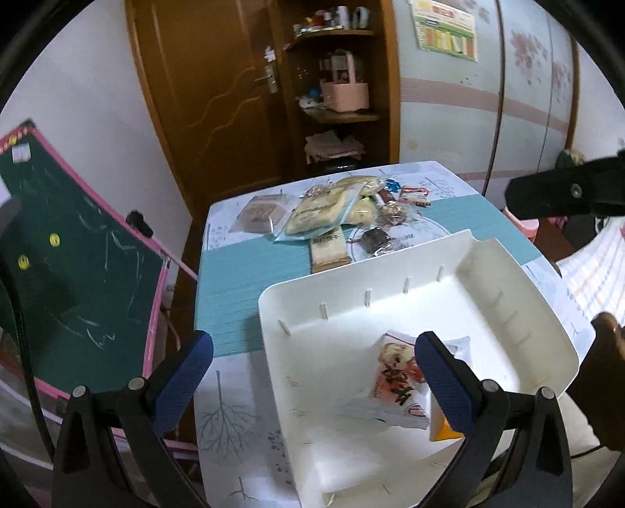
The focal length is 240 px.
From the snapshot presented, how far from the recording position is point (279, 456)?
19.4 cm

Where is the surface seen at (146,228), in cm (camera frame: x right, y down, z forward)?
(-47.8, -10.6, 57.7)

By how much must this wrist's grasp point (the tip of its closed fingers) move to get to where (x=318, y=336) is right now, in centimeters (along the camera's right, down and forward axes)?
(1.0, 5.3, 15.7)

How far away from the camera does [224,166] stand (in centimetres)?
144.1

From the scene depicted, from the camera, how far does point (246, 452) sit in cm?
19.8

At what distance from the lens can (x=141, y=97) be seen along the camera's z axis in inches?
34.86

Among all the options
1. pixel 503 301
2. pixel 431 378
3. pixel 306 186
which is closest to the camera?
pixel 431 378

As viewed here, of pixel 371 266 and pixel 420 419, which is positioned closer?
pixel 420 419

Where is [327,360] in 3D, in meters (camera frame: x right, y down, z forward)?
(0.019, 0.112, 0.265)

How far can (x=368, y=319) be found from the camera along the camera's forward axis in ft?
0.972

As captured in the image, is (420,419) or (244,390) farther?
(244,390)

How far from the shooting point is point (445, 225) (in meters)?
0.404

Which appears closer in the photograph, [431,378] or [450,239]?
[431,378]

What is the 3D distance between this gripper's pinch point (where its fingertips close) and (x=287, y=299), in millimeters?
141

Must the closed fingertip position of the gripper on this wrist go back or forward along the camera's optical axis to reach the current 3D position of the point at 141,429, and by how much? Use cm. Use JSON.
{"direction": "back", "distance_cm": 8.9}

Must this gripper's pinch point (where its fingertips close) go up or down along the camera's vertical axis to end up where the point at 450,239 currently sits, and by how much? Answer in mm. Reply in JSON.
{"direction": "up", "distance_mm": 68}

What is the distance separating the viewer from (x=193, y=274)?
0.734 meters

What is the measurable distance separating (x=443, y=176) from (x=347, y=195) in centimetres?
34.6

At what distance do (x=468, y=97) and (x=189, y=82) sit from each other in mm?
1535

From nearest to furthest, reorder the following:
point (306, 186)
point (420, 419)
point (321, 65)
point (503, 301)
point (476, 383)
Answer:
point (476, 383) < point (420, 419) < point (503, 301) < point (306, 186) < point (321, 65)

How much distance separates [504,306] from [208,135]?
5.312 feet

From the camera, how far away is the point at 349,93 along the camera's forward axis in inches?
33.96

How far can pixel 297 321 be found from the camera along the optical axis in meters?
0.295

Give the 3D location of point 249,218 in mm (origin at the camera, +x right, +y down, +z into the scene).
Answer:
(-115, -88, 438)

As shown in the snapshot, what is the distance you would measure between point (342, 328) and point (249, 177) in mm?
1504

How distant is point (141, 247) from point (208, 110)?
3.543 ft

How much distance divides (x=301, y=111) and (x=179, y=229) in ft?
3.545
